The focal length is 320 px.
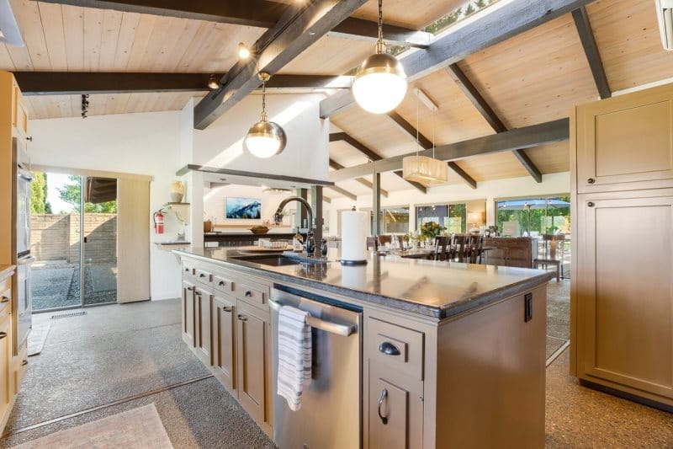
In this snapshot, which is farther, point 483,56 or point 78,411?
point 483,56

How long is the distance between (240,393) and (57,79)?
139 inches

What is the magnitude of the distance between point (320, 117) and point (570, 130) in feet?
15.2

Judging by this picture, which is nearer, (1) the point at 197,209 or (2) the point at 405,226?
(1) the point at 197,209

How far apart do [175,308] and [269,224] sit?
5.61m

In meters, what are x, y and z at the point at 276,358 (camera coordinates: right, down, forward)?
(-0.30, 0.66, 1.58)

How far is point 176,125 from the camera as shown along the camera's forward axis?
5.48 meters

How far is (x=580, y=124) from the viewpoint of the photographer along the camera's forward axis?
2246 millimetres

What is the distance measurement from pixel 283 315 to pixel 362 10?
3.39 m

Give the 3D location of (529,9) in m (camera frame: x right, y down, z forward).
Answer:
(1.89, -2.10, 3.16)

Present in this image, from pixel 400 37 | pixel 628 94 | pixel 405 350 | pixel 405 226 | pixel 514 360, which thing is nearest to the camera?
pixel 405 350

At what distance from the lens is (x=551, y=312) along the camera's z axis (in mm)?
4301

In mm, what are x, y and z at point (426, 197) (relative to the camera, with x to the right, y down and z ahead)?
(2923, -870, 10406)

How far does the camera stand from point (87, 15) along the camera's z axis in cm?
244

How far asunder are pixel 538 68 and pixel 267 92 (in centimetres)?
417

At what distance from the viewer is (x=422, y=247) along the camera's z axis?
550 centimetres

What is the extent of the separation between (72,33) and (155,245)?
3.40m

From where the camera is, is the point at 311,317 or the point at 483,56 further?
the point at 483,56

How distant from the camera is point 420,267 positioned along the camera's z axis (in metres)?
1.78

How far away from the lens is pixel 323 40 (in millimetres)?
3955

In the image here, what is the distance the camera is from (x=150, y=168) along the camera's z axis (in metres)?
5.26

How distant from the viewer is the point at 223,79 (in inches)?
160

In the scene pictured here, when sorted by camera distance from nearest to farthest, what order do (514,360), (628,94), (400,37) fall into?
(514,360), (628,94), (400,37)
